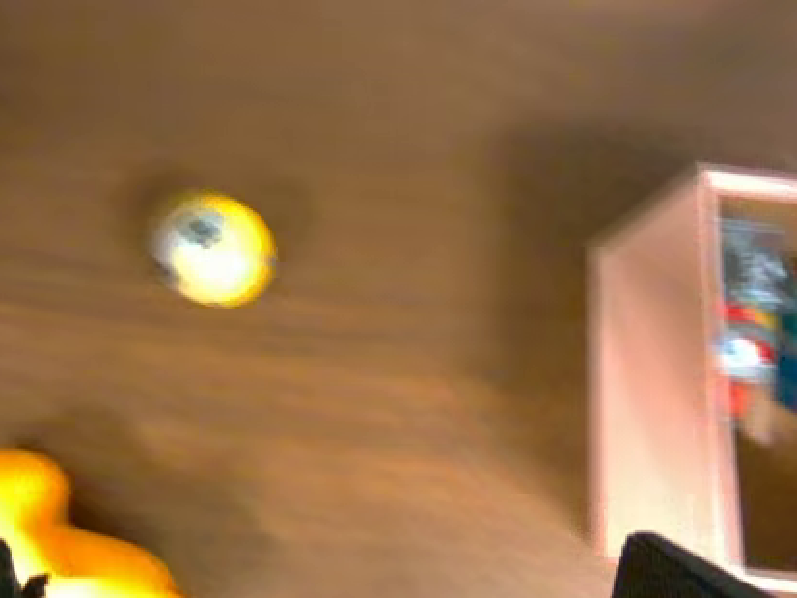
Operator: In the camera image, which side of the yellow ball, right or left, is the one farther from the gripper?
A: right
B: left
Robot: B
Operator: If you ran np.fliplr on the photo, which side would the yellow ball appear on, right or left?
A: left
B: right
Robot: B
